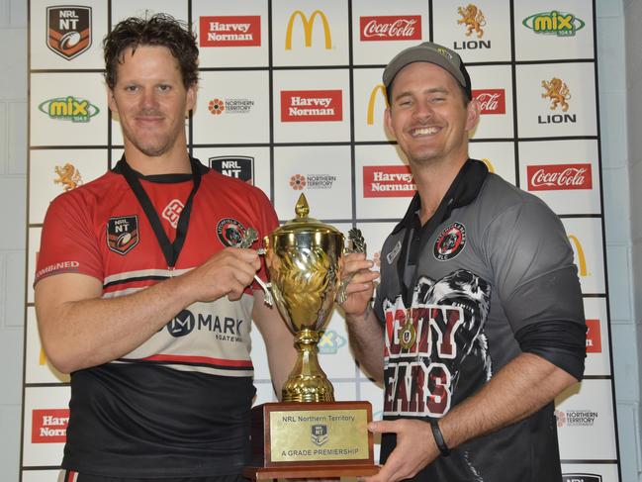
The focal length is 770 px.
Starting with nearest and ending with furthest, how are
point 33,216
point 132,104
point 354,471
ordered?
point 354,471 < point 132,104 < point 33,216

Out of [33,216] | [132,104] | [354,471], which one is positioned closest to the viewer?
[354,471]

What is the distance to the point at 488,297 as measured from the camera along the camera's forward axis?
1.82 metres

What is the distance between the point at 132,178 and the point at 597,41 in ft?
6.45

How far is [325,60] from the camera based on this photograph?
295cm

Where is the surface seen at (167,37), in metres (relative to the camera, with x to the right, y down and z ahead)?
(-0.41, -0.54, 2.05)

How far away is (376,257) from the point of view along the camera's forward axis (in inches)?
114

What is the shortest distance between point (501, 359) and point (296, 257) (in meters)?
0.54

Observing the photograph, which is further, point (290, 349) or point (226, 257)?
point (290, 349)

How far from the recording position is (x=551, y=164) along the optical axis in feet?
9.49

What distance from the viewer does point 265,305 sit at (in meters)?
2.18

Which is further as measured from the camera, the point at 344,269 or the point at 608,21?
the point at 608,21

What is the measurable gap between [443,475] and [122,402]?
776 mm

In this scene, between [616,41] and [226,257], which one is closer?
[226,257]

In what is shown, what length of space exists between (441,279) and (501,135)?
1231 millimetres

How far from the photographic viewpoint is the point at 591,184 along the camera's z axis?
288 cm

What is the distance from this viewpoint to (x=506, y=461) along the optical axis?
175 centimetres

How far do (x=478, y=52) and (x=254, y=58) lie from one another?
33.7 inches

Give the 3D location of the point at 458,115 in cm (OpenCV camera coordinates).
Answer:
(37, -34, 207)

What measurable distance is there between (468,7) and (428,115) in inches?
43.6

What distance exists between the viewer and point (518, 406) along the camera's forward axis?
5.56 feet

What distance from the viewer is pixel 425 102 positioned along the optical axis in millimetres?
2062

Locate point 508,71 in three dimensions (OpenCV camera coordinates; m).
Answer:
(0.72, -0.65, 2.93)
